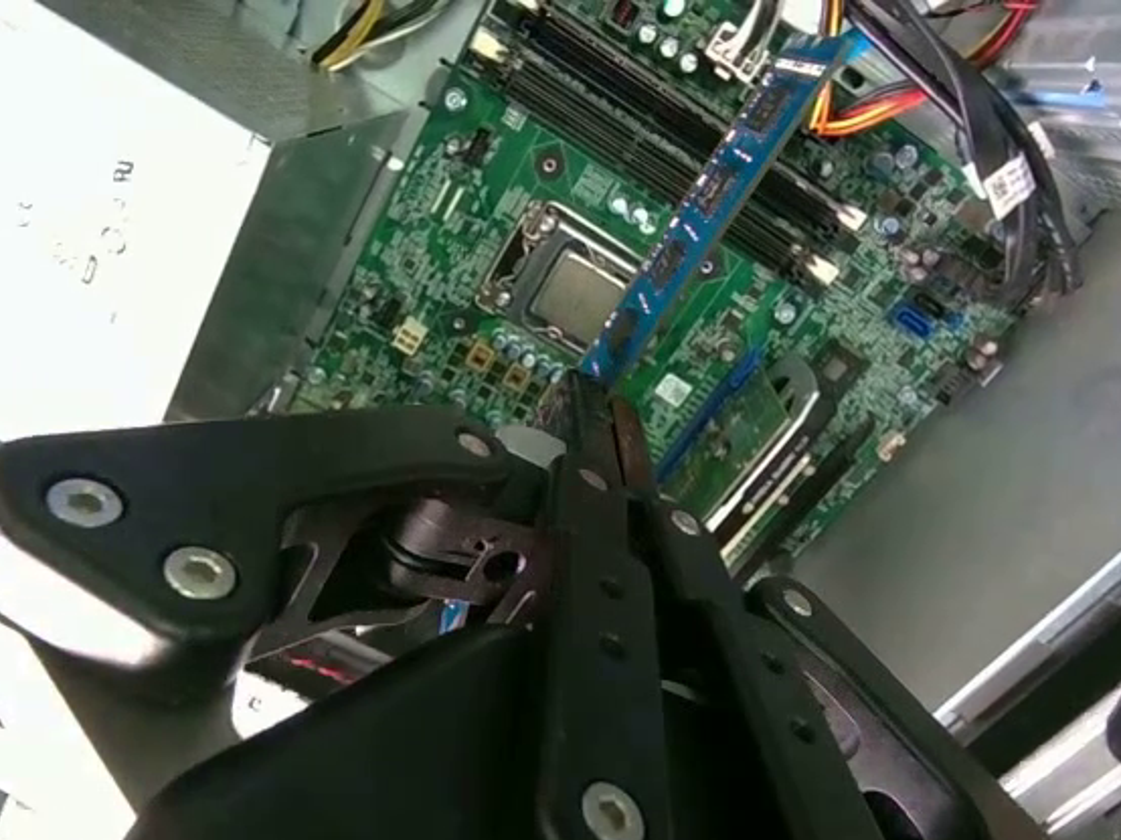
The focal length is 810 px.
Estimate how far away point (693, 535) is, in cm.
13.0
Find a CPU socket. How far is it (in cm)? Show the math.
Pixel: (559, 278)
Opposite edges: (528, 328), (590, 226)
Size in pixels = √((590 - 528)² + (328 - 226)²) = 119 px
Physical size ≈ 4.9 cm
Distance from the camera = focal length · physical size / size in pixels = 810 · 4.9 / 119 = 33.4 cm
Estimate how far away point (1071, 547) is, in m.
0.247
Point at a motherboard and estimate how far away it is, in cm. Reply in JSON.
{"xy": [828, 324], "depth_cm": 33.5}
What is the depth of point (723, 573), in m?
0.122
